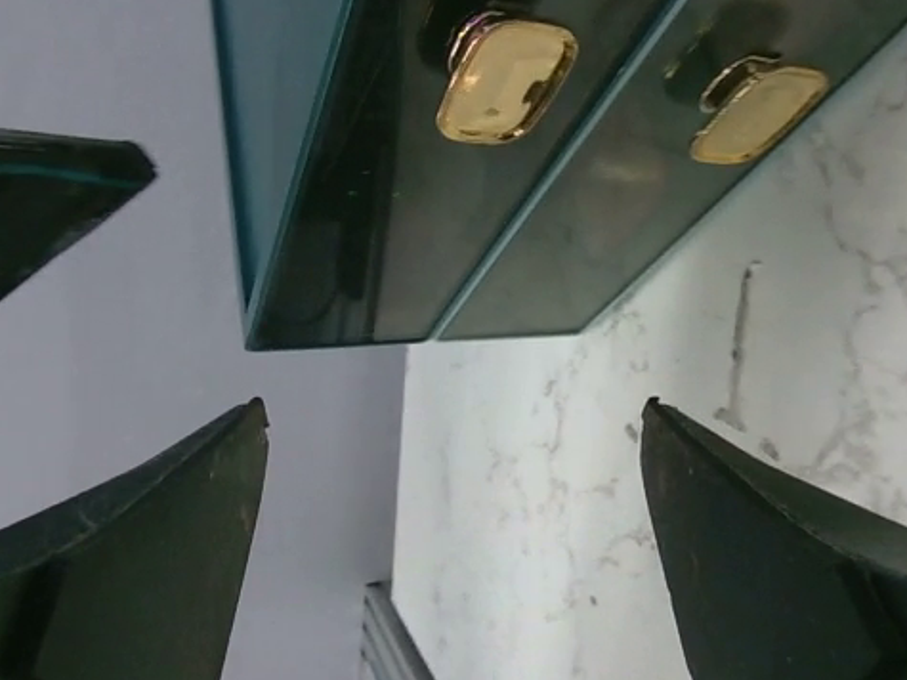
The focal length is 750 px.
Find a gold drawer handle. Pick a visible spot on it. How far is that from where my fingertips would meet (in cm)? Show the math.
Where the fingertips would meet: pixel (452, 419), depth: about 14.9 cm
Gold drawer handle: pixel (757, 98), depth: about 20.6 cm
Forward = object depth - fingertip depth = 20.6 - 14.9 = 5.7 cm
Right of the fingertips: about 8.4 cm
Down from the fingertips: about -8.1 cm
Total distance = sqrt(forward^2 + right^2 + down^2) = sqrt(5.7^2 + 8.4^2 + (-8.1)^2) = 13.0 cm
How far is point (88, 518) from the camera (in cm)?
8.9
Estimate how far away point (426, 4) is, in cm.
16.3
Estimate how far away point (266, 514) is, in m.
0.663
